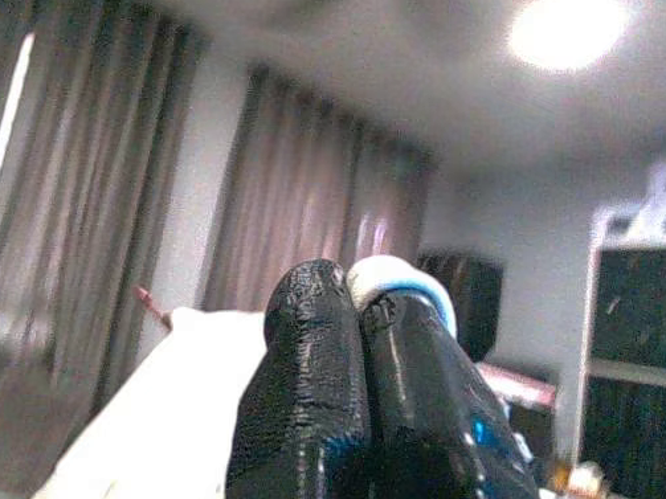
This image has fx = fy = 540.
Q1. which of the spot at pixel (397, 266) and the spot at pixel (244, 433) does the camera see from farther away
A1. the spot at pixel (397, 266)

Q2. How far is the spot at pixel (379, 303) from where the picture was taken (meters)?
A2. 0.084 metres

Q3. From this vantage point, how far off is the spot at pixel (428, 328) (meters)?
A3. 0.076 metres

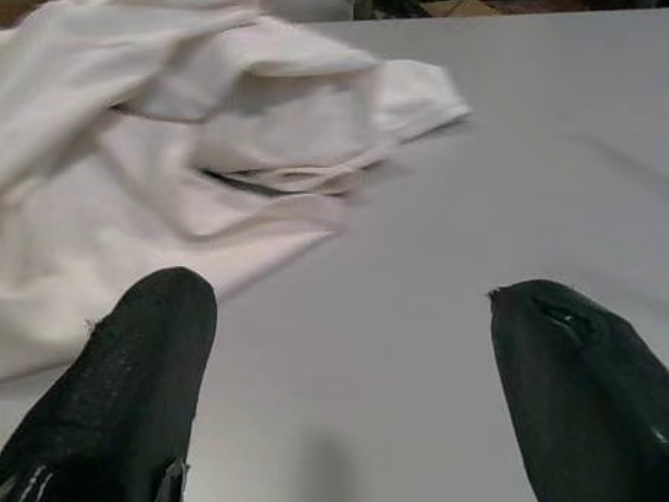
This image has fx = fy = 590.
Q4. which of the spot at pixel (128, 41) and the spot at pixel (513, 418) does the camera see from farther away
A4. the spot at pixel (128, 41)

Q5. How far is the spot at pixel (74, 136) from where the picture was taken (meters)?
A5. 0.288 metres

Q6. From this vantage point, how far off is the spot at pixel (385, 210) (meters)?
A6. 0.340 metres

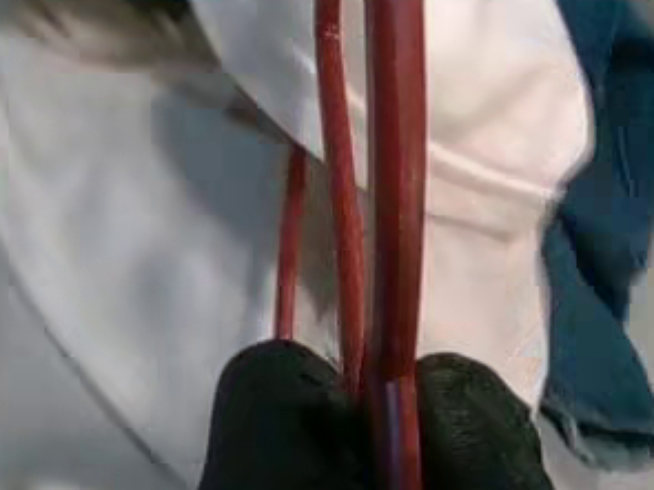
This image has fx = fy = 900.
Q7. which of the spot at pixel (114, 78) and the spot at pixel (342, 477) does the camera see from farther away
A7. the spot at pixel (114, 78)

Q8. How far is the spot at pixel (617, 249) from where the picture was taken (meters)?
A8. 0.394 metres

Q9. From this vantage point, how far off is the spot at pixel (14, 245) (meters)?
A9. 0.224 metres

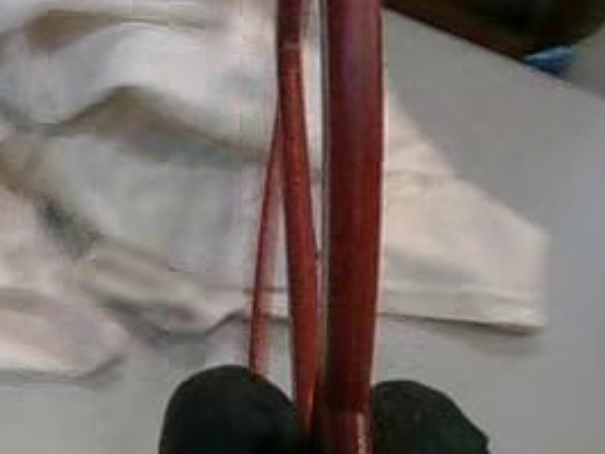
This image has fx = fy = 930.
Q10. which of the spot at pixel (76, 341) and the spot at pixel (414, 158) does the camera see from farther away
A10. the spot at pixel (414, 158)

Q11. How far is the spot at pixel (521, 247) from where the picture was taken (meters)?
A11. 0.397 metres

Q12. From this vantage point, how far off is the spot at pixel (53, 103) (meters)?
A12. 0.325 metres

